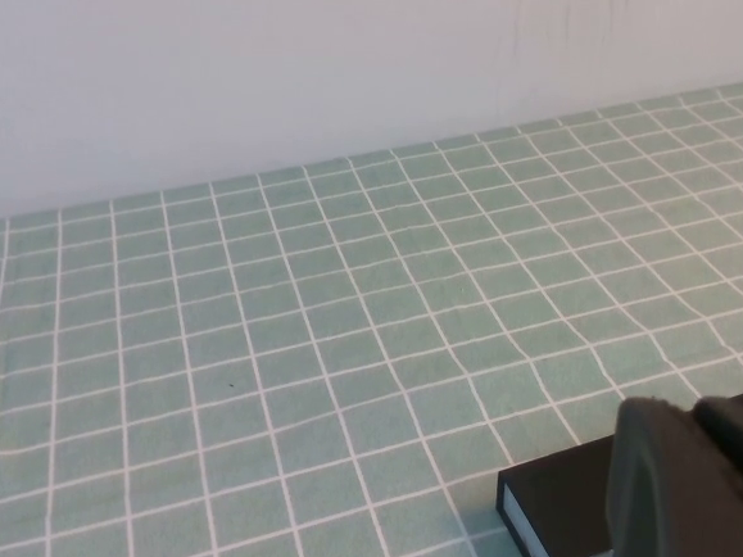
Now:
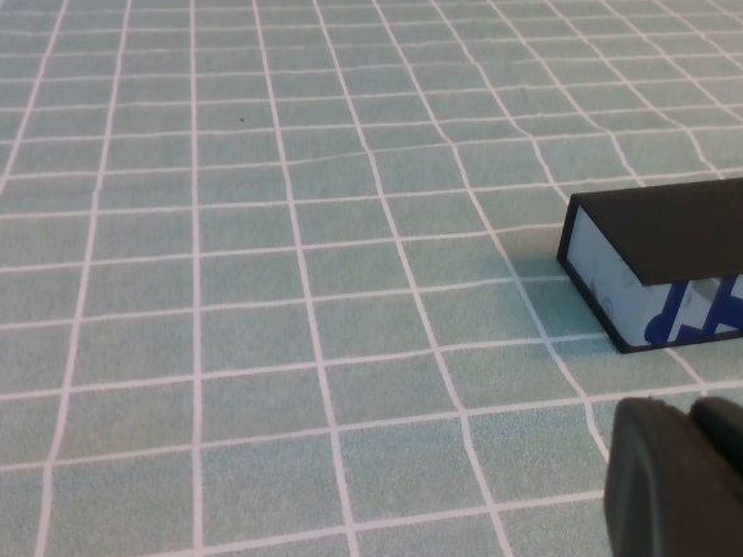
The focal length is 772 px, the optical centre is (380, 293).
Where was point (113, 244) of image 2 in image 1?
[149, 549]
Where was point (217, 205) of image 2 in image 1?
[224, 491]
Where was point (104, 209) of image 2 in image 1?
[136, 512]
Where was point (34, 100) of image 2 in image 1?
[56, 390]
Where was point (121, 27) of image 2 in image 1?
[113, 286]
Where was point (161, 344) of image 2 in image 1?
out of view
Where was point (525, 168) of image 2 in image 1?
[464, 408]
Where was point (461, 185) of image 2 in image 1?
[415, 435]
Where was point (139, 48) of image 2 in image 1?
[133, 310]
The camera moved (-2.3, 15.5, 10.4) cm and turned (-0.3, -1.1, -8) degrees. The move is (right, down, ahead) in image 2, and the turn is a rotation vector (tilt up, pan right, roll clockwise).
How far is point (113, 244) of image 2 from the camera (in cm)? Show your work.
In image 1: (149, 549)
Lens distortion: small
With the camera's turn undone = (149, 549) rotated by (0.3, 1.1, 8) degrees = (133, 510)
Shift in y = 510 − 244 = 266 px
Pixels from centre = 510 − 293 = 217 px
Depth = (focal length × move down − pixels from centre × move ahead) / shift = (772 × 15.5 − 217 × 10.4) / 266 = (11966 − 2256.8) / 266 = 9709.2 / 266 = 36.5 cm
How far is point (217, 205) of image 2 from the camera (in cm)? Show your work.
In image 1: (224, 491)
Lens distortion: small
With the camera's turn undone = (224, 491) rotated by (0.3, 1.1, 8) degrees = (214, 463)
Shift in y = 463 − 205 = 258 px
Pixels from centre = 463 − 293 = 170 px
Depth = (focal length × move down − pixels from centre × move ahead) / shift = (772 × 15.5 − 170 × 10.4) / 258 = (11966 − 1768) / 258 = 10198 / 258 = 39.5 cm
